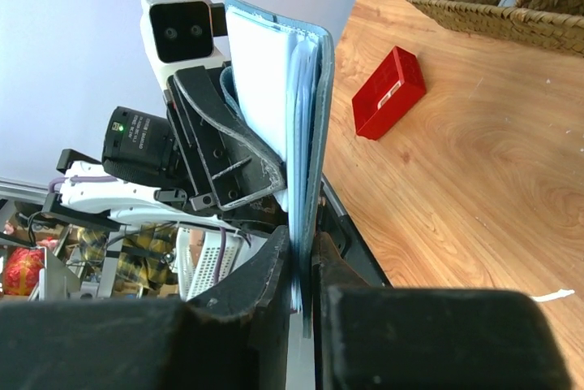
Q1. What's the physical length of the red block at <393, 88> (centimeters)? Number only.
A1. 11.2

